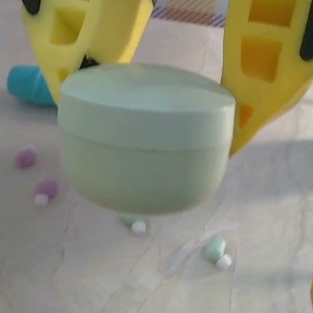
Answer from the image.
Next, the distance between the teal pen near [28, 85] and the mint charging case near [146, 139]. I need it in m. 0.412 m
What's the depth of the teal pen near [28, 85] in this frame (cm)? 45.8 cm
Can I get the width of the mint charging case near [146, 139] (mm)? 35 mm
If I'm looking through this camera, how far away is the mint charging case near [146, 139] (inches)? 2.9 in
